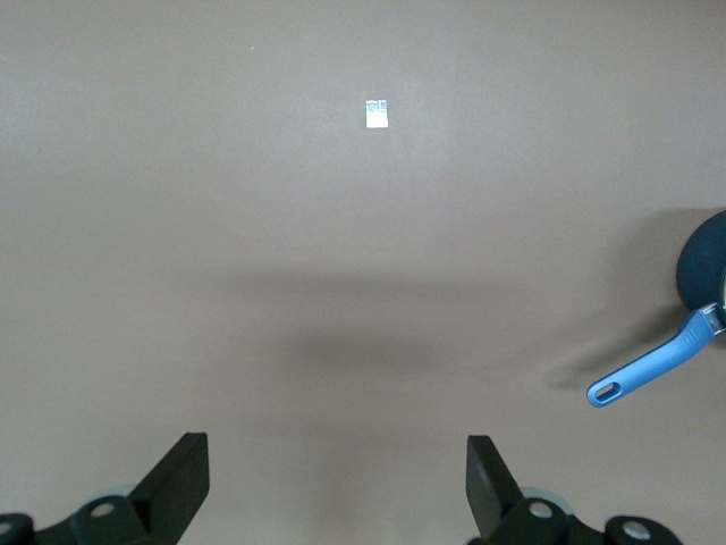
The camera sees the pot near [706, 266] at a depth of 50 cm.
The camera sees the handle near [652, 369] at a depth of 47 cm.
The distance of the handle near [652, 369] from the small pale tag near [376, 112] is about 42 cm.
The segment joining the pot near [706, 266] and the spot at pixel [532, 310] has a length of 20 cm.
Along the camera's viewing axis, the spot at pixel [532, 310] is 57 cm out.
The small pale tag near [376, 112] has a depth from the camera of 52 cm.
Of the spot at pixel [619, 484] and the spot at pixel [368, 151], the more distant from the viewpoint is the spot at pixel [619, 484].
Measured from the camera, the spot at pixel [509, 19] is 50 cm away.
